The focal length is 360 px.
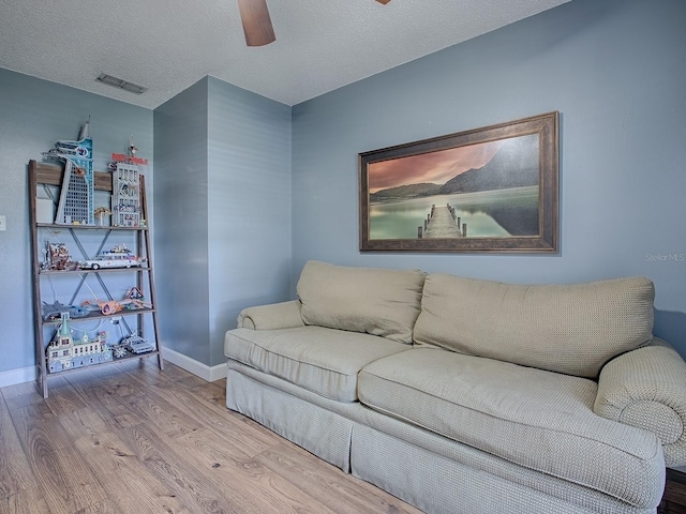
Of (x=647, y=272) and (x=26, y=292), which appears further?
(x=26, y=292)

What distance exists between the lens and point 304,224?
10.9ft

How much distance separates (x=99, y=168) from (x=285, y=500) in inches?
121

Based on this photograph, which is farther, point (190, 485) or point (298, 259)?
point (298, 259)

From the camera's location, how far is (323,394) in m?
1.78

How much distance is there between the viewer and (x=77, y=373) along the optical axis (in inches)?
120

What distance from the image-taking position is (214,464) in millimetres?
1762

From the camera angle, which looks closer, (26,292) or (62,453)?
(62,453)

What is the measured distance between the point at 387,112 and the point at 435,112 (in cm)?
41

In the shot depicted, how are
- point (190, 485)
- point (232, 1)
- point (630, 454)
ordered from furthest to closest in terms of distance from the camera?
point (232, 1), point (190, 485), point (630, 454)

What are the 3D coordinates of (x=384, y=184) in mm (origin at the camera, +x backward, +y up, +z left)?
(-2742, 547, -312)

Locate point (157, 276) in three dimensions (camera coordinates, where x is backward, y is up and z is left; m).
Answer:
(-3.52, -0.19, 1.80)

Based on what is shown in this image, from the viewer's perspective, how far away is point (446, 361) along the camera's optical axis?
168cm

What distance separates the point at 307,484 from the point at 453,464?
2.19 feet

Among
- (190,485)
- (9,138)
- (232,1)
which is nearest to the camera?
(190,485)

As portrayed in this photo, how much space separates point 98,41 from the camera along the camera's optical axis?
233cm

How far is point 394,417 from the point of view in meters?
1.54

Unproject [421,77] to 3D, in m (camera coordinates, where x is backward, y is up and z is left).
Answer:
(-2.53, 1.25, -0.55)

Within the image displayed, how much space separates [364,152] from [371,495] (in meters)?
2.24

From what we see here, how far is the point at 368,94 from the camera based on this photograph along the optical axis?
2842mm

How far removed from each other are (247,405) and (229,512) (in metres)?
0.80

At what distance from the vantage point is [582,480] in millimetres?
1085

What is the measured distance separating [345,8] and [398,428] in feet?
7.11
